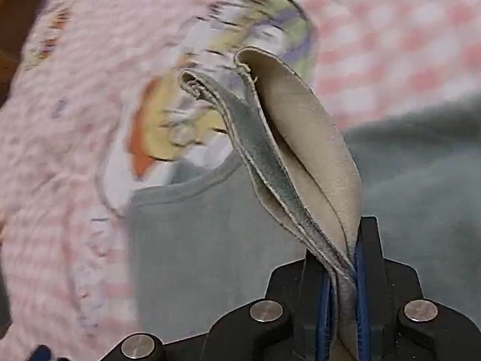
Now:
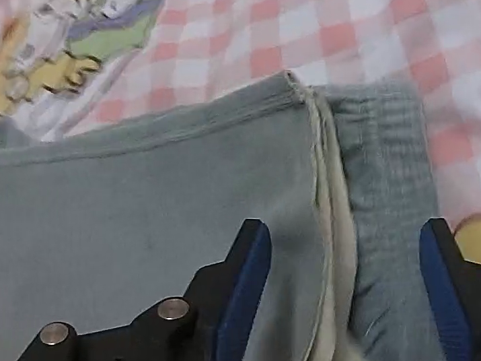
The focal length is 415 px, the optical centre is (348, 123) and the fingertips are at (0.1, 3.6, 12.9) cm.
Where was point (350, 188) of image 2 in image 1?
out of view
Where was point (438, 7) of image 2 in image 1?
out of view
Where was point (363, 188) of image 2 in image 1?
out of view
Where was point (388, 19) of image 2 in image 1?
out of view
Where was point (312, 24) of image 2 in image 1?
[454, 49]
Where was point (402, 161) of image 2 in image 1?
out of view
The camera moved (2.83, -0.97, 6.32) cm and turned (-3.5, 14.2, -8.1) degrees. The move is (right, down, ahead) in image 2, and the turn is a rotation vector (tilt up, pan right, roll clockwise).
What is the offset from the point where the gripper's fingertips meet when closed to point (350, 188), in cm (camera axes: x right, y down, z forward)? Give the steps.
Match in image 1: out of view, so can't triangulate
Depth by eye ≈ 13.9 cm
Right of the camera = (x − centre x) × depth ÷ focal length = (350 − 348) × 13.9 ÷ 415 = 0.1 cm
Down from the camera = (y − centre y) × depth ÷ focal length = (188 − 123) × 13.9 ÷ 415 = 2.2 cm
From the fingertips = (right, down, depth) − fingertips = (0.1, 2.2, 13.9) − (0.1, 3.6, 12.9) = (0.0, -1.4, 1.0) cm
Is that point where the fingertips would close? maybe
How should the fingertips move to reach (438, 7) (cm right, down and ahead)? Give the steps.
Match in image 1: out of view, so can't triangulate
Depth by eye ≈ 17.3 cm
Right of the camera ≈ 3.9 cm
Down from the camera ≈ -5.1 cm
From the fingertips = (right, down, depth) − fingertips = (3.9, -5.1, 17.3) − (0.1, 3.6, 12.9) = (3.8, -8.7, 4.4) cm
Is that point where the fingertips would close? no
